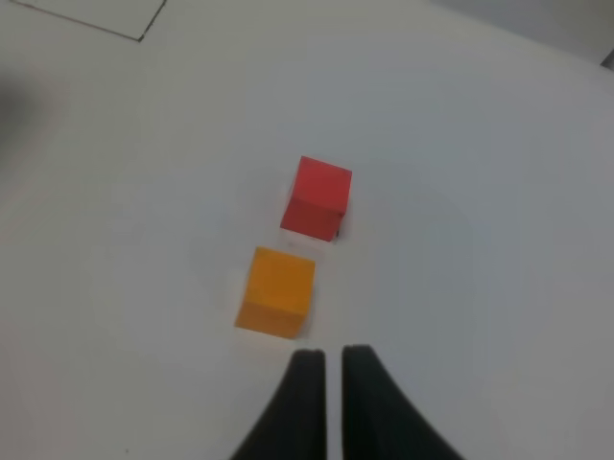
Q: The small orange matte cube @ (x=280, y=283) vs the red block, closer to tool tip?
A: The small orange matte cube
